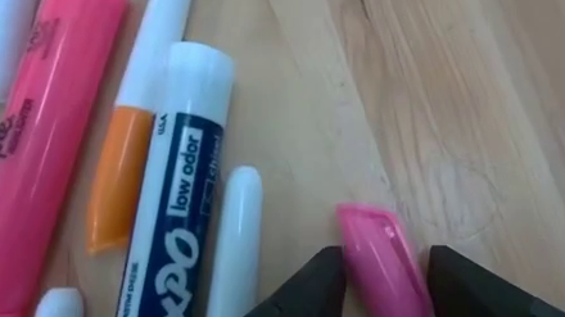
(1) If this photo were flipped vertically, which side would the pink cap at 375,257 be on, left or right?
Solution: Right.
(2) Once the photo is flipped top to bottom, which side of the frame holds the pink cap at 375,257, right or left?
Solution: Right.
